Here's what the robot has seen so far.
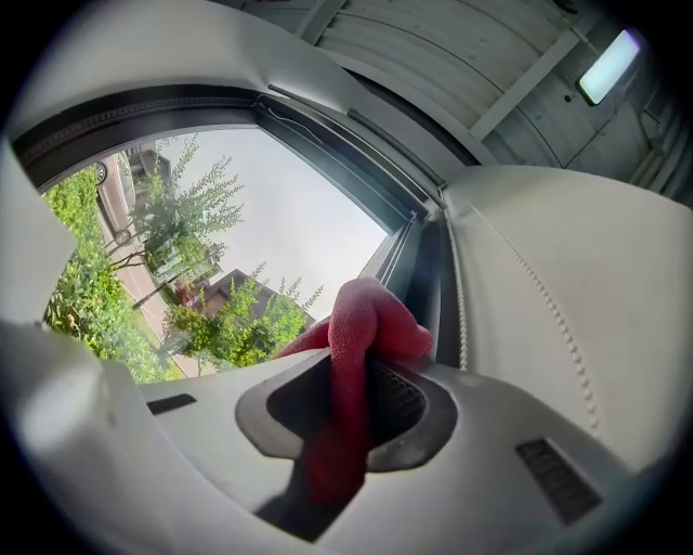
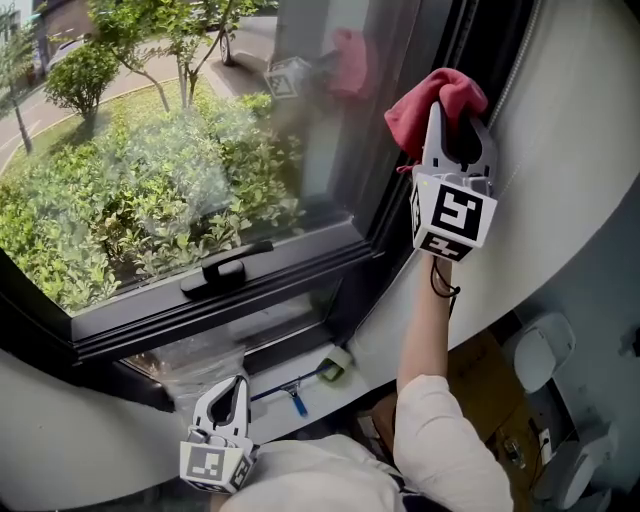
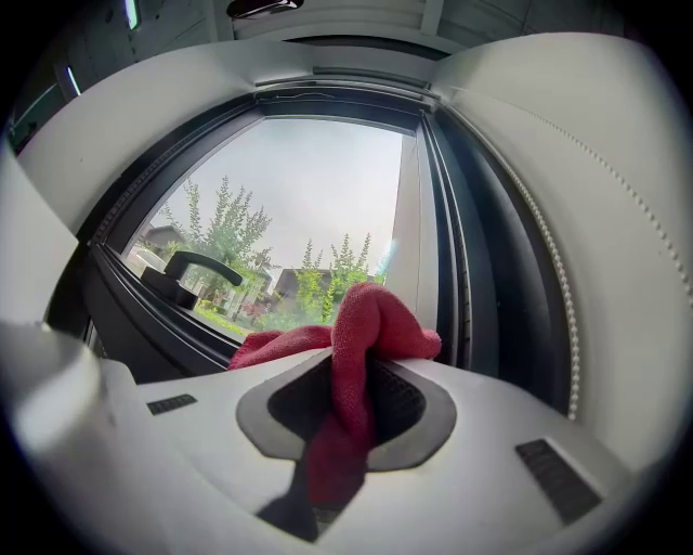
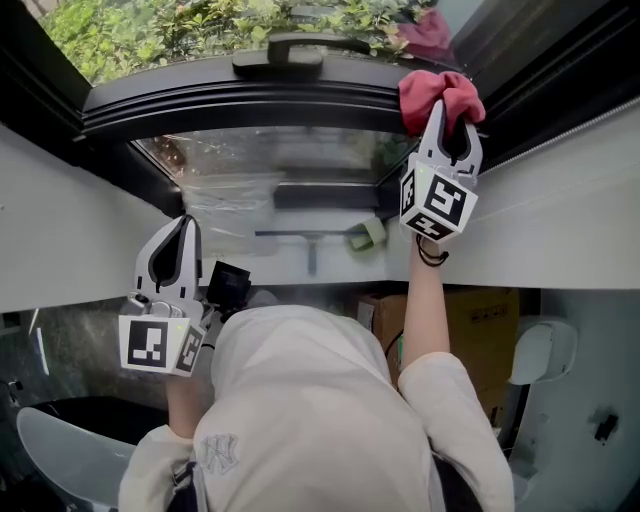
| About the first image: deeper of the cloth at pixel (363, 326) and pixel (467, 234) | Pixel (467, 234) |
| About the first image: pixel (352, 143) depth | 37 cm |
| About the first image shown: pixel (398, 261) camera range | 22 cm |
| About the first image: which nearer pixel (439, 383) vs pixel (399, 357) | Pixel (439, 383) |
